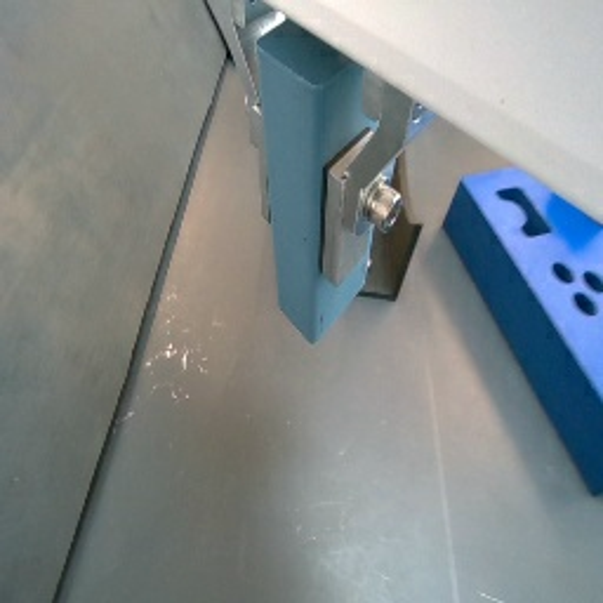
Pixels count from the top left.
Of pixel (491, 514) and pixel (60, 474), pixel (491, 514) is lower.
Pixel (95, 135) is 0.07 m above the table.
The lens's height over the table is 0.27 m.
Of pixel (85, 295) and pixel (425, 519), pixel (85, 295) is higher.
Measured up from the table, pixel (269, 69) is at 0.22 m.
